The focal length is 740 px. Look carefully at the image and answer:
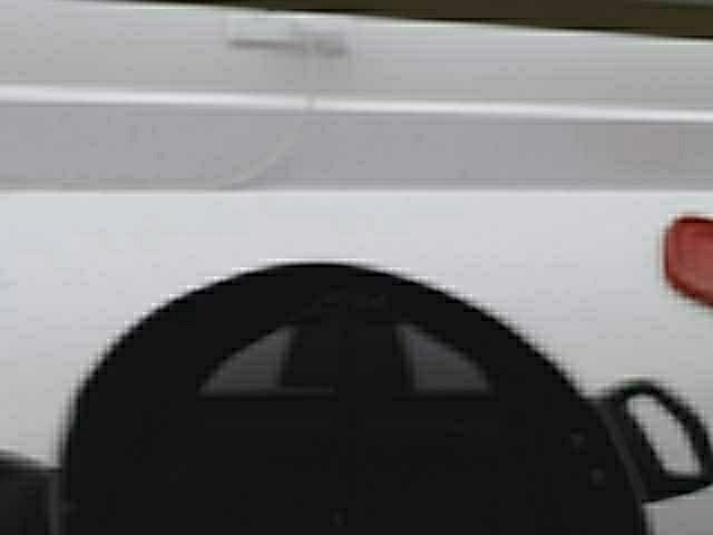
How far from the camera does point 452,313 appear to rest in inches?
17.98

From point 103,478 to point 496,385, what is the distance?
22.6 cm

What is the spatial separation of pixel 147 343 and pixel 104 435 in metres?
0.055

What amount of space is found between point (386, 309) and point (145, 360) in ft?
0.475

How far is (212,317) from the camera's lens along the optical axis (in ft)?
1.412

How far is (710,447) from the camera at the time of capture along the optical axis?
1.305 ft

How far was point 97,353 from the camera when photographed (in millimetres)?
534

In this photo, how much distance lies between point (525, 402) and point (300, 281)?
15.2cm

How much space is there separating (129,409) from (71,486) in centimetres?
6.3

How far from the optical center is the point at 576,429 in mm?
409

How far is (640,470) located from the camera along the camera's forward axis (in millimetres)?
387

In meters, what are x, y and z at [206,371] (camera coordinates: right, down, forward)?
(-0.089, 0.049, 0.444)

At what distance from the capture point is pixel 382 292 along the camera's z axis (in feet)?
1.500

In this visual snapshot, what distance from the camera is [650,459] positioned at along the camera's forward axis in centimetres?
39.2

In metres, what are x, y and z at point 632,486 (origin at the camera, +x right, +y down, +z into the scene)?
(0.140, 0.100, 0.374)

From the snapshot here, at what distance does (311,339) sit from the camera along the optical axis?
0.459m

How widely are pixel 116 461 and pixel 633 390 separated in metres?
0.288

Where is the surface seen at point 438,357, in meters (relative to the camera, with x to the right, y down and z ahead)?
(0.051, 0.042, 0.459)
